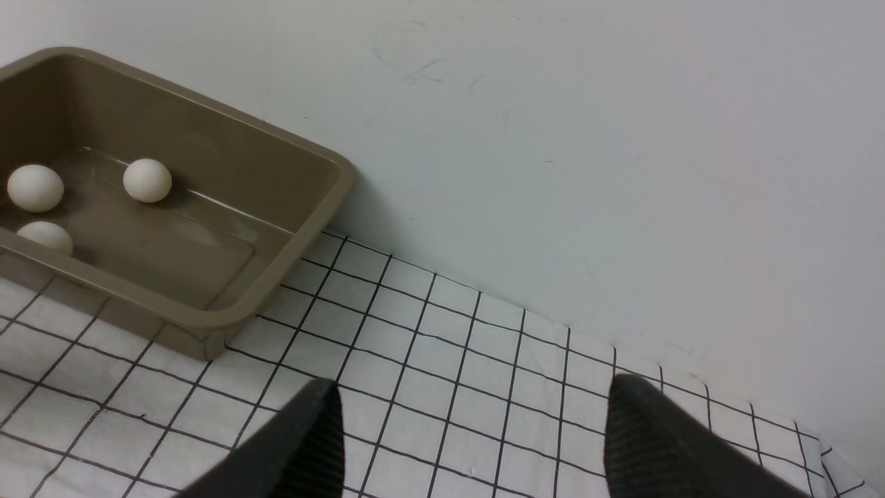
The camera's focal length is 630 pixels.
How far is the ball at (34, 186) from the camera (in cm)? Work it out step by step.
Actual size: about 4.1 cm
Edges: (27, 210), (42, 165)
Size in the image = sqrt((42 - 27)^2 + (210 - 165)^2) = 47 px
Distance from the camera = focal length * actual size / size in the image = 630 * 4.1 / 47 = 55.0 cm
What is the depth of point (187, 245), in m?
0.57
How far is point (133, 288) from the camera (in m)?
0.42
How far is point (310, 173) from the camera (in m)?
0.58
